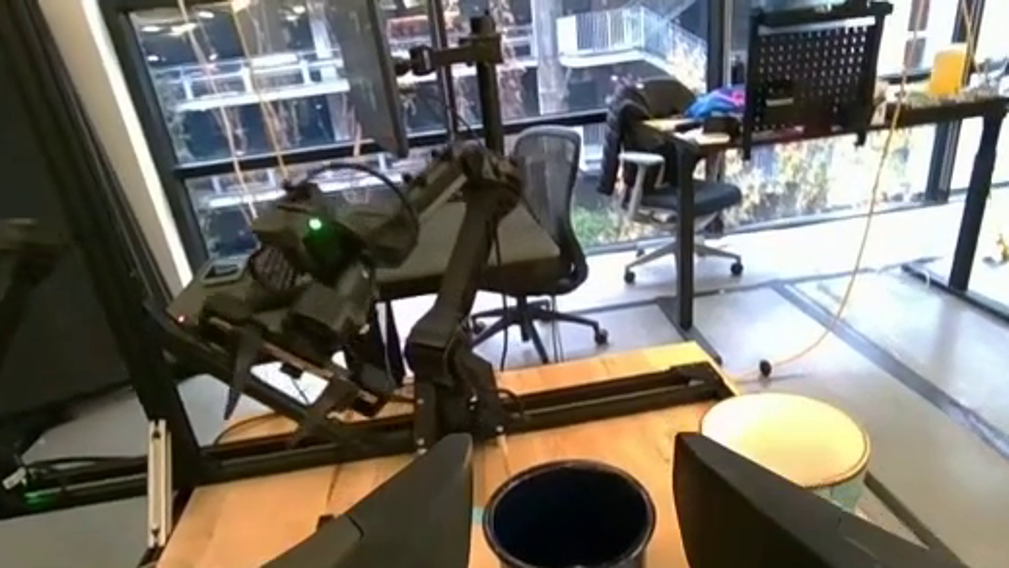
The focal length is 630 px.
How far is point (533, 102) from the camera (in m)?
3.767
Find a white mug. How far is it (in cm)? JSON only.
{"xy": [786, 444], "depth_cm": 36.3}
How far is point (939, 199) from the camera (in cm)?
423.7
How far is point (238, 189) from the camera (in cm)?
362.2
